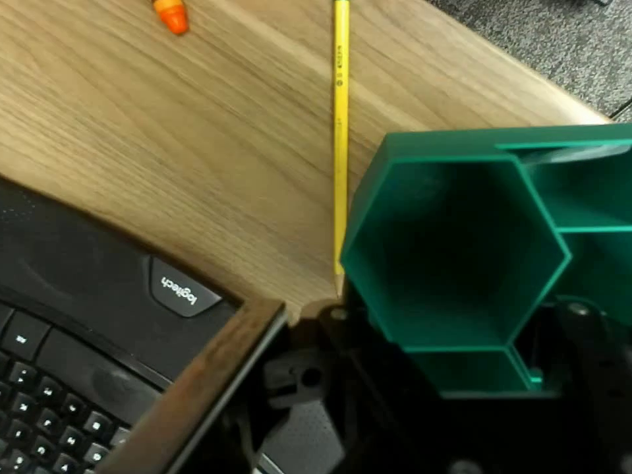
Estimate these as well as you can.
Range to point (122, 173)? No need to be exact.
=> about 30 centimetres
What's the z-distance of point (96, 346) from the camera? No need to be exact.
=> about 30 centimetres
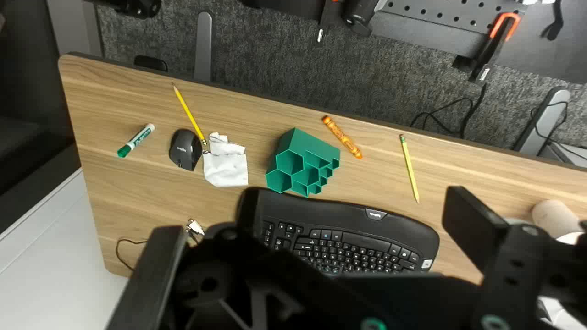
Range to point (567, 229)? No need to be exact.
=> about 62 centimetres
What's the z-distance of point (395, 201) from the camera? No need to be exact.
=> about 76 centimetres
